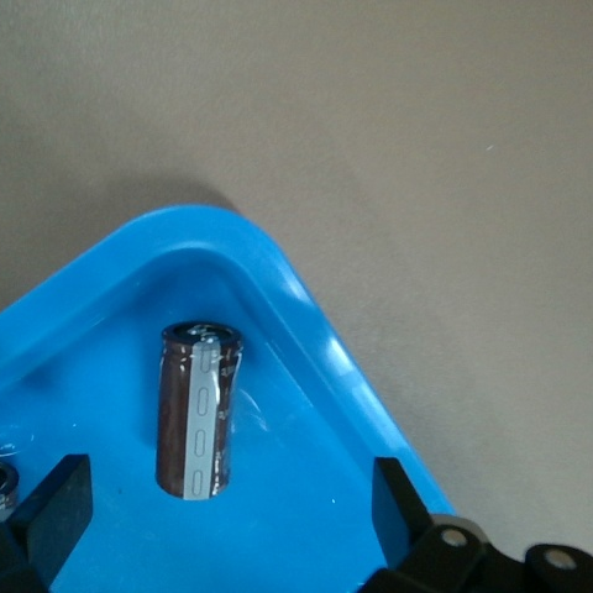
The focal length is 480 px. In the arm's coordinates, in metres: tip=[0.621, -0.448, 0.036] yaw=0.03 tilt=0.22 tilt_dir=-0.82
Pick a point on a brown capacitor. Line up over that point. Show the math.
Brown capacitor: pixel (198, 407)
Going straight down, the gripper lands at: (229, 463)
Gap right in the image ≈ -0.010 m
Gap up in the image ≈ 0.025 m
Image right, in the arm's axes = (cos(yaw), sin(yaw)) = (cos(0.03), sin(0.03)) = (1.000, 0.030)
Image up, in the arm's axes = (-sin(yaw), cos(yaw)) = (-0.030, 1.000)
Move = gap right · image right + gap up · image up = -0.010 · (1.000, 0.030) + 0.025 · (-0.030, 1.000) = (-0.011, 0.025) m
New position = tip + move = (0.621, -0.448) + (-0.011, 0.025) = (0.610, -0.423) m
Distance to move = √((-0.011)² + 0.025²) = 0.027 m
Lined up before the move (within 0.02 m)? 0.027 ≥ 0.02, so no
